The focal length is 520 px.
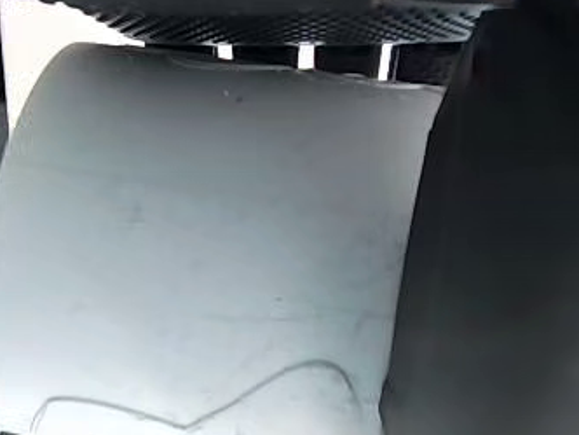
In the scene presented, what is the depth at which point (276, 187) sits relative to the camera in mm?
68

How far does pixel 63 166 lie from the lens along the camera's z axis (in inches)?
2.74

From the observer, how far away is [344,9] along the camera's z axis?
0.194 feet

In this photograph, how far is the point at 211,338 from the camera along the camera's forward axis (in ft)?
0.217

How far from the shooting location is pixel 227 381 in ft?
0.219

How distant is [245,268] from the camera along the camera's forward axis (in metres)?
0.066

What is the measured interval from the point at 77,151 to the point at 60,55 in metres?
0.018

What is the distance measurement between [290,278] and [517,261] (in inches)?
1.12

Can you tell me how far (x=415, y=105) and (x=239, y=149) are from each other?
1.00 inches

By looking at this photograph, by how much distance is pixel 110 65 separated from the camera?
7.5 cm

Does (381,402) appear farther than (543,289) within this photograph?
Yes

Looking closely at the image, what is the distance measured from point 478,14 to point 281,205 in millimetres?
32

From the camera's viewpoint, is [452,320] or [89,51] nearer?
[452,320]

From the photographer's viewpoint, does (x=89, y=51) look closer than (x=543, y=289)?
No

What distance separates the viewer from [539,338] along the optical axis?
0.044m

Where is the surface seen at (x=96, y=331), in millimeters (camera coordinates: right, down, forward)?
(-25, 15, 68)

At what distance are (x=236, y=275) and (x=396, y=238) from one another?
2.1 centimetres

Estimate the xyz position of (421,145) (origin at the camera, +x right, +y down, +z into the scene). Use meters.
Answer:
(0.018, -0.010, 0.069)

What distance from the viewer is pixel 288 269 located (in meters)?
0.066

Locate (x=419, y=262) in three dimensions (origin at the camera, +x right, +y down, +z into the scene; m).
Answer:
(0.015, 0.005, 0.059)
